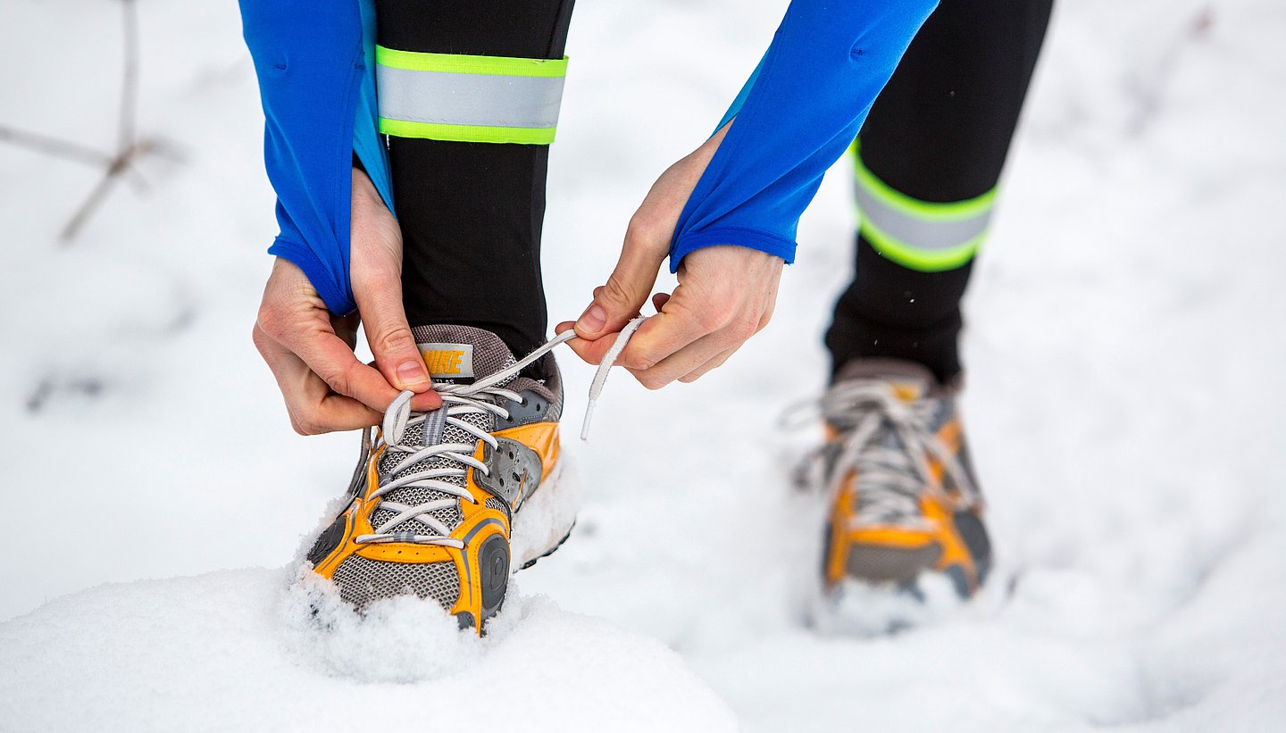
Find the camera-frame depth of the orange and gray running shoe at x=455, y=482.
699 mm
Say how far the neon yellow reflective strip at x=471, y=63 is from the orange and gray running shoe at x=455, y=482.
243 mm
